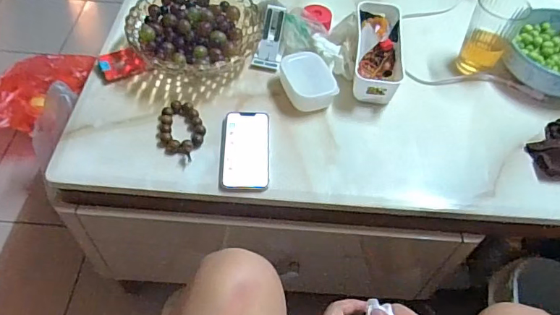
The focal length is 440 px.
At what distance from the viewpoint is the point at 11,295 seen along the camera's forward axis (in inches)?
38.73

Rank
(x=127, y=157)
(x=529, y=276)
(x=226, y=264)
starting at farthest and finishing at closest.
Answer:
(x=529, y=276) → (x=127, y=157) → (x=226, y=264)

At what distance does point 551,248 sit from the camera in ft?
2.778

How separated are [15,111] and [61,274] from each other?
42.6 centimetres

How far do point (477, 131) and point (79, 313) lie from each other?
2.904ft

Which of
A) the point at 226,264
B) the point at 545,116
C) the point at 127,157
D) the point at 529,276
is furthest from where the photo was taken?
the point at 529,276

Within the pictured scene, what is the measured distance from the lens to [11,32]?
1614 mm

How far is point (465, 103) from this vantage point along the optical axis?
77.8cm

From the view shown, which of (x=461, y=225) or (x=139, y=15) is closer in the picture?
(x=461, y=225)

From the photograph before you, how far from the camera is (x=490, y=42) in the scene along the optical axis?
77.8cm

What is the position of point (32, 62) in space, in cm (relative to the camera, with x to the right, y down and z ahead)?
(-64.4, -24.8, 115.6)

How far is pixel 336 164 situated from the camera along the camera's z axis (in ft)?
2.255

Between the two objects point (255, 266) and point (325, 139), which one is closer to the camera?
point (255, 266)

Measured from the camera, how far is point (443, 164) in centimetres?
69.3

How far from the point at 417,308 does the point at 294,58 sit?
1.896ft

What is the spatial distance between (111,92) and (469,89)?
62.8cm

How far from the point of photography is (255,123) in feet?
2.346

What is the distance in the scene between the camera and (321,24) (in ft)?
2.740

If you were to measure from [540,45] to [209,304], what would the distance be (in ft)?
2.499

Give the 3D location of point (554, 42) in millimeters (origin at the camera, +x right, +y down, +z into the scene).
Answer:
(513, -215, 829)

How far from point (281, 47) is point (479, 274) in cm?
57.8

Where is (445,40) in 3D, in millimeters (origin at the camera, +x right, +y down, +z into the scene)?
(329, -234, 883)
